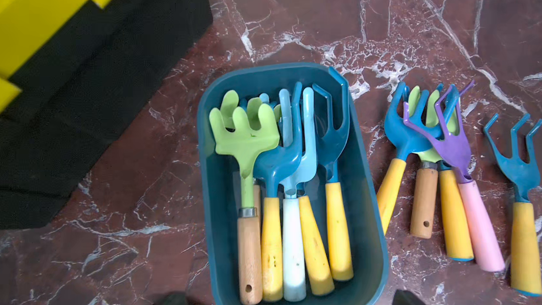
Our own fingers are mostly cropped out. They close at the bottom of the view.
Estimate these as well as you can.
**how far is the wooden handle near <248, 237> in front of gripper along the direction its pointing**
0.108 meters

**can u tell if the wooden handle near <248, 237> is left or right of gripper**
left

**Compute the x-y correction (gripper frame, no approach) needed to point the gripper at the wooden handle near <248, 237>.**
left: 0.040 meters, down: 0.062 meters

